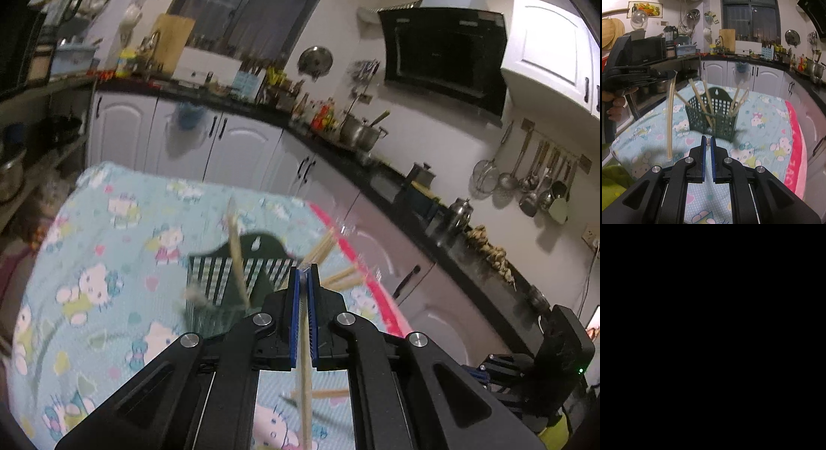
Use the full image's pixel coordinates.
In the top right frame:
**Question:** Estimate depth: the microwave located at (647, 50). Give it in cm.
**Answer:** 70.2 cm.

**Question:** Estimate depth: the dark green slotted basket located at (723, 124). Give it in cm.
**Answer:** 33.8 cm.

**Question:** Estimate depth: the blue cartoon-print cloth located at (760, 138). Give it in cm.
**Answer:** 37.0 cm.

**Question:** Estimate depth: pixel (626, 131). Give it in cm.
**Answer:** 37.5 cm.

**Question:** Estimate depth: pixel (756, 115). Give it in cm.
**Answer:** 49.1 cm.

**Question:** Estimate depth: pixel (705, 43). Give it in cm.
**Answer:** 166.7 cm.

